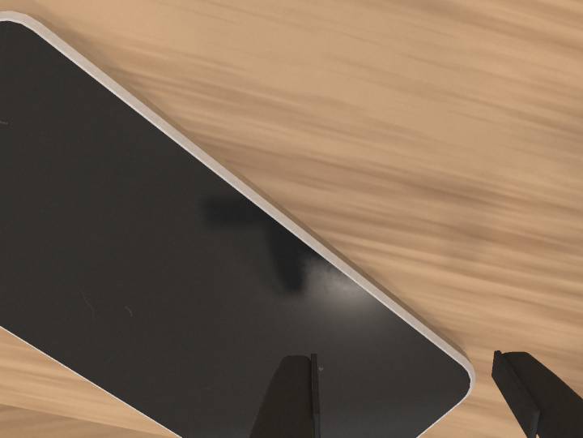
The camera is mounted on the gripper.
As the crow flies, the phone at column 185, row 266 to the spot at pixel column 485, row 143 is 82 millimeters.
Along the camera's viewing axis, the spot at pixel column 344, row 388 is 141 millimeters out.
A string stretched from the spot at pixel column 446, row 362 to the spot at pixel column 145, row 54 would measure 112 millimeters.
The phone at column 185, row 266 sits 127 millimeters from the camera.
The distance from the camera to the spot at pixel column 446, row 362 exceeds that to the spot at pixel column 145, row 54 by 21 millimeters.
